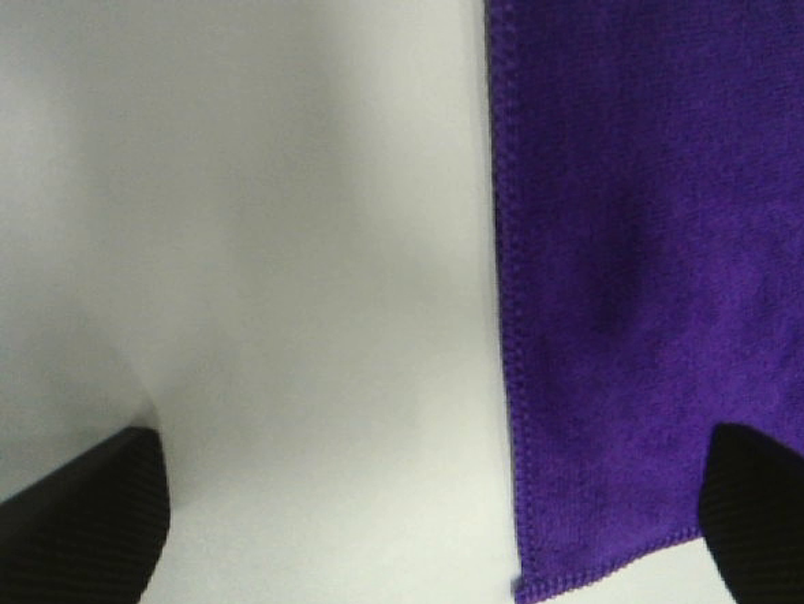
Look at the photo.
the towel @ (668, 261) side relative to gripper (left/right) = Right
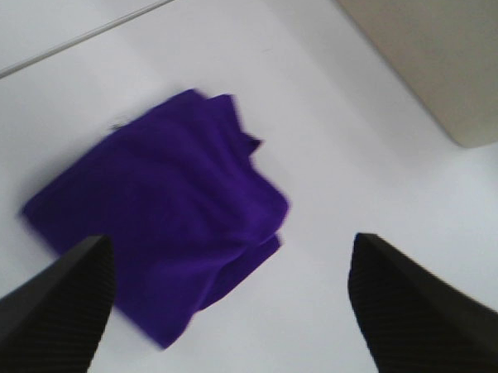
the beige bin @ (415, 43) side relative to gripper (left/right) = Right
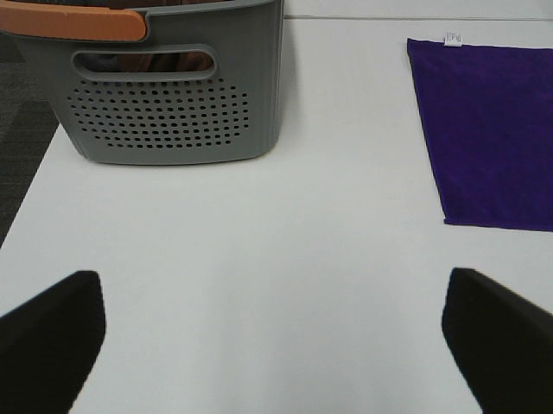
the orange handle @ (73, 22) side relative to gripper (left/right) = Left
